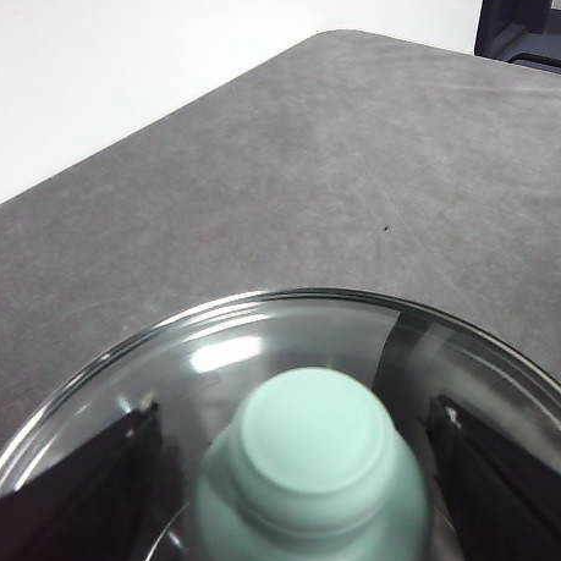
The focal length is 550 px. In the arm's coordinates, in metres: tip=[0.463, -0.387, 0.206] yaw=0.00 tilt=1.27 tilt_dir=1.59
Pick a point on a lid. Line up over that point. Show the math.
Lid: at (198, 361)
Spot straight below the gripper: (300, 416)
Gap right in the picture: about -0.033 m
Gap up in the picture: about 0.043 m
Picture right, in the arm's axes = (cos(yaw), sin(yaw)) = (cos(0.00), sin(0.00)) = (1.000, 0.000)
Picture up, in the arm's axes = (-sin(yaw), cos(yaw)) = (0.000, 1.000)
Move = gap right * picture right + gap up * picture up = -0.033 * (1.000, 0.000) + 0.043 * (0.000, 1.000) = (-0.033, 0.043) m
Goal = tip + move = (0.463, -0.387) + (-0.033, 0.043) = (0.430, -0.344) m
Distance to move = sqrt((-0.033)^2 + 0.043^2) = 0.054 m
Lined up before the move (within 0.02 m)? 0.054 >= 0.02, so no
